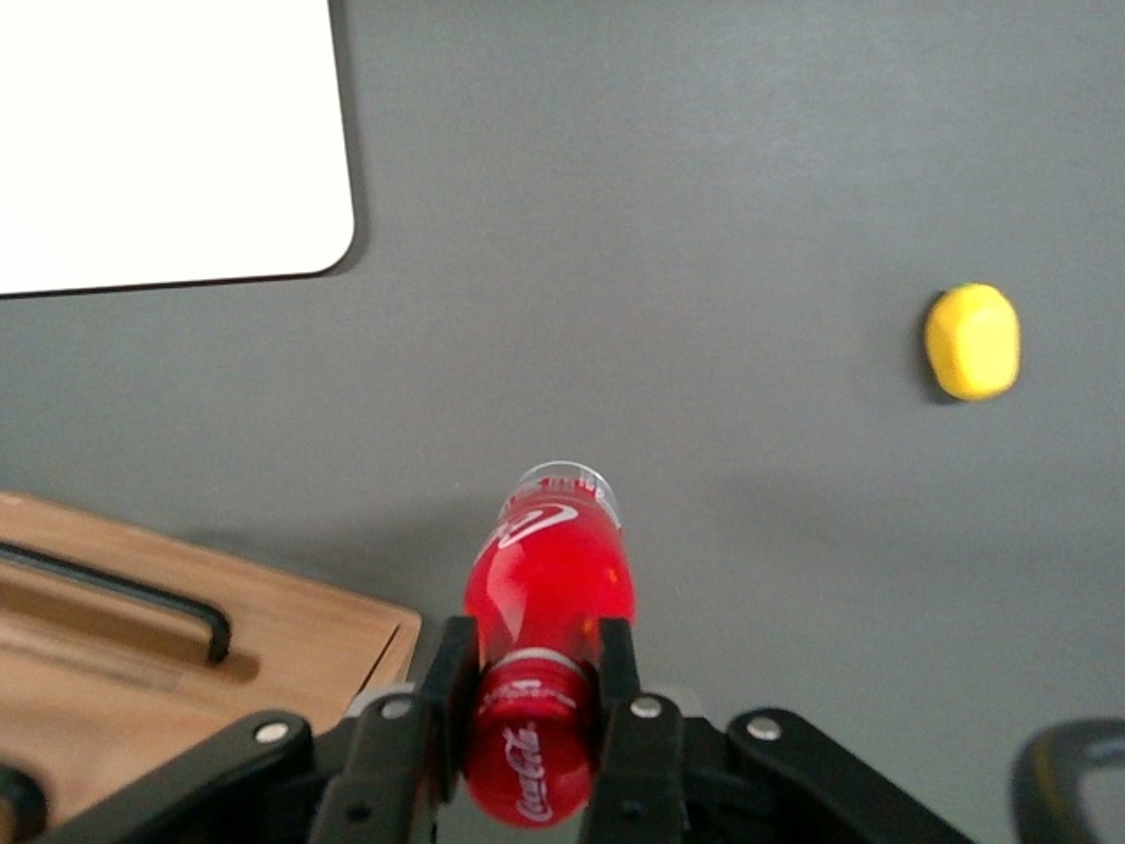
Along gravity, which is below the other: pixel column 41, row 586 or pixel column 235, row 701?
pixel column 41, row 586
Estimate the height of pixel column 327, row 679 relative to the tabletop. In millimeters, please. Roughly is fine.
116 mm
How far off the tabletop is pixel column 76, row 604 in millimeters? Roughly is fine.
119 mm
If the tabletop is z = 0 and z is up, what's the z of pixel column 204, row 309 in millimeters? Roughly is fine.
0 mm
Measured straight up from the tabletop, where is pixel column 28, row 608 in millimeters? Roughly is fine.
134 mm
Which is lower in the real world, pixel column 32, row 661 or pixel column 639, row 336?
pixel column 639, row 336
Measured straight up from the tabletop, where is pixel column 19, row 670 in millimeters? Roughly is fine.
182 mm
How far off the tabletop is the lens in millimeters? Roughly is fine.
495 mm
